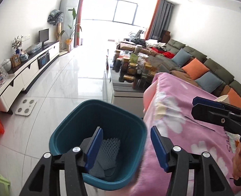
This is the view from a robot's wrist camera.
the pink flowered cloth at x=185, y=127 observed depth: 19.3 cm.
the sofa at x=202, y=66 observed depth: 132.7 cm.
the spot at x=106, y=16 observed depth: 327.1 cm.
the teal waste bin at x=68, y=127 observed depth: 23.9 cm.
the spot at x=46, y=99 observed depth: 104.1 cm.
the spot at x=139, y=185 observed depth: 11.2 cm.
